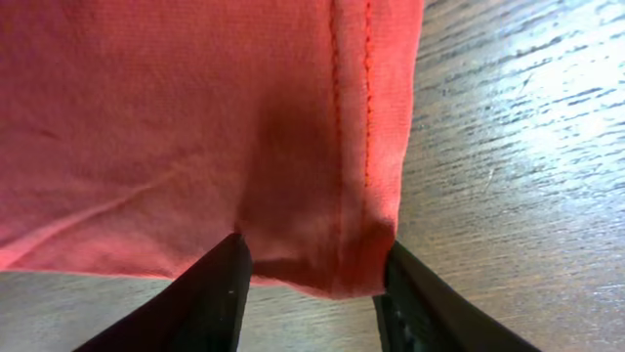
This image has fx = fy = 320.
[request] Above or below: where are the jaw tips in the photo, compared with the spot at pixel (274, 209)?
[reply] below
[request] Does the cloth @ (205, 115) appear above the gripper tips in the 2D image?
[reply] yes
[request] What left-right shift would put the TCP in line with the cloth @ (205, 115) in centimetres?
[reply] left: 2.4 cm
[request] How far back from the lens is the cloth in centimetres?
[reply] 7.4 cm
